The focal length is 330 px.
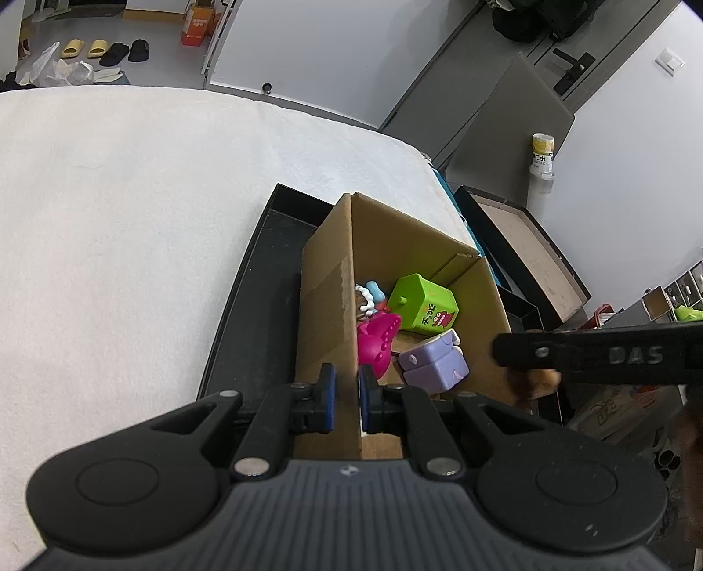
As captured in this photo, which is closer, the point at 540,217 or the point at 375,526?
the point at 375,526

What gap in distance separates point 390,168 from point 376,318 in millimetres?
348

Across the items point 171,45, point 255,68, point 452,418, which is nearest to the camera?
point 452,418

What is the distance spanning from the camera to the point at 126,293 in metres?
0.214

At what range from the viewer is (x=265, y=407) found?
87 millimetres

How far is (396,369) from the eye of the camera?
0.288 m

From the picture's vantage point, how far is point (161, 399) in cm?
19.1

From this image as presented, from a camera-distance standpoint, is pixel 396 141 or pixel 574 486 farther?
pixel 396 141

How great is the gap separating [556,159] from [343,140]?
2.580 ft

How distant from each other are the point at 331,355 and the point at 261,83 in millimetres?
1491

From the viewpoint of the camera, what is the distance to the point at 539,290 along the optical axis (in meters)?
0.532

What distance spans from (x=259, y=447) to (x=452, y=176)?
31.65 inches

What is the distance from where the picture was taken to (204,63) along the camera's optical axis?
121.4cm

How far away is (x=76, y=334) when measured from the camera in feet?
0.576

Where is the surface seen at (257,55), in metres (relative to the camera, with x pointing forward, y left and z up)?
(1.091, 0.393, 1.026)

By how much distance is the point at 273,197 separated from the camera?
32.5 centimetres

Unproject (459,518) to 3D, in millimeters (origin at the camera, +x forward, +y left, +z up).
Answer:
(44, -19, -38)
